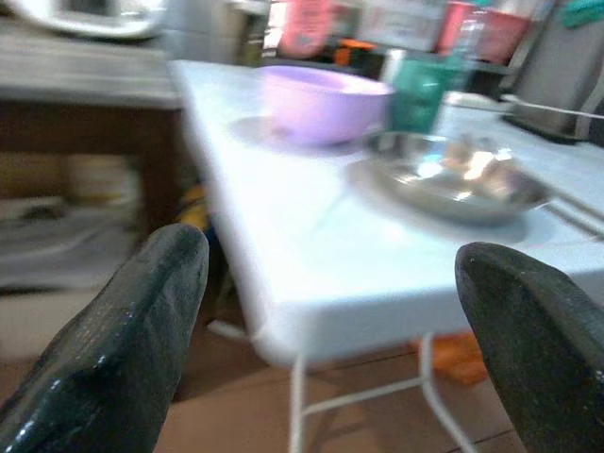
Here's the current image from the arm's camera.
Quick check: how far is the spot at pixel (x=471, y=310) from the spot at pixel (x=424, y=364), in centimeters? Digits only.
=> 86.5
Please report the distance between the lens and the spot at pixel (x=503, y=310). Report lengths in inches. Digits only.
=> 3.1
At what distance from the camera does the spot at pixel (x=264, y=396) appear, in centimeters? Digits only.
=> 90.9
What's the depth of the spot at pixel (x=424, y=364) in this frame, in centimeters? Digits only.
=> 87.2
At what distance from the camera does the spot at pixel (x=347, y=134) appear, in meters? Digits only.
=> 0.396
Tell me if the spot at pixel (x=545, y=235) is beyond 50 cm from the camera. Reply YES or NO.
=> NO
